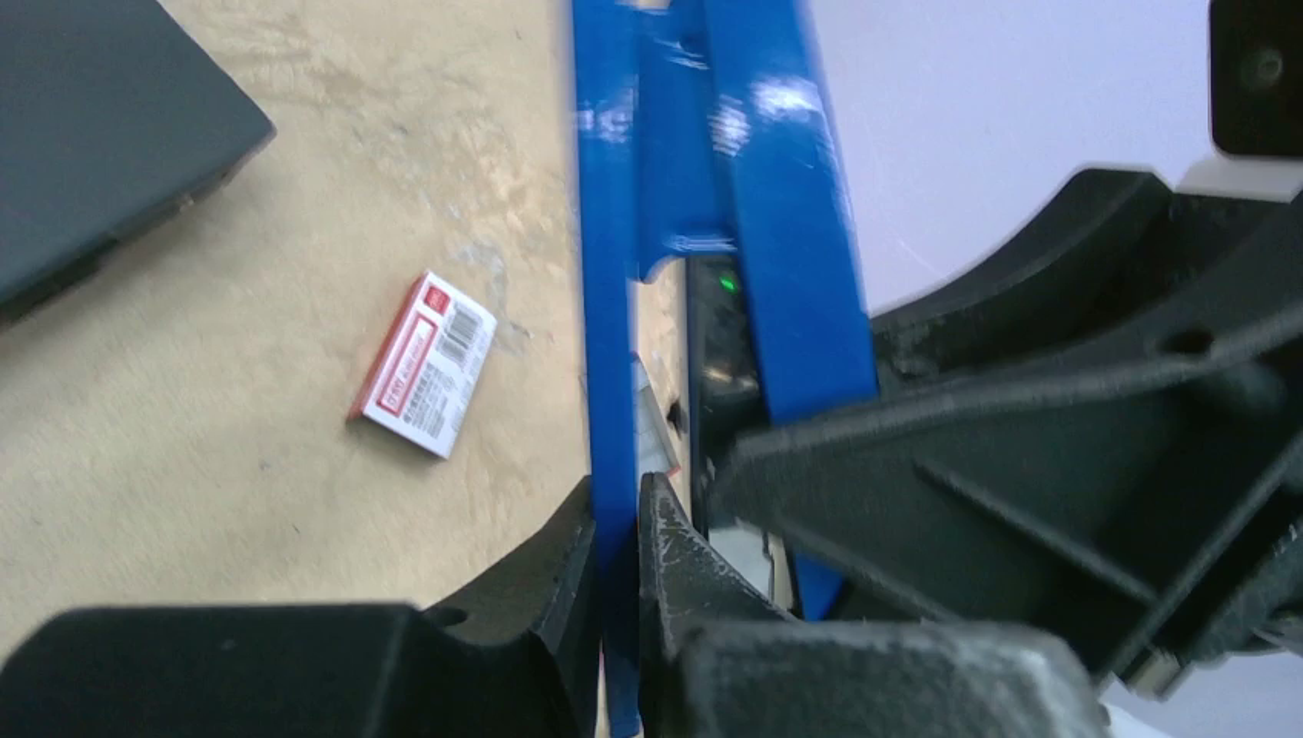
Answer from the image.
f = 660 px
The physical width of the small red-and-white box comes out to 38 millimetres.
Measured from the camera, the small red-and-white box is 247 millimetres away.
